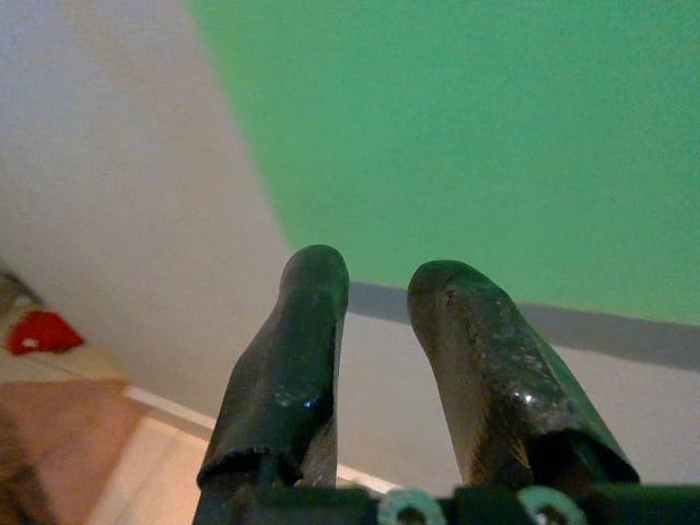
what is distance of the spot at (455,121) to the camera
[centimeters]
21.9 centimeters
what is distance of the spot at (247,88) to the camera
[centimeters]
26.5 centimeters
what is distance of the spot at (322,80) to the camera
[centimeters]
23.6 centimeters
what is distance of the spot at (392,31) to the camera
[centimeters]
20.4 centimeters
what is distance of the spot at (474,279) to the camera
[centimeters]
8.0 centimeters
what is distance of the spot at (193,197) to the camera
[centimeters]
37.7 centimeters
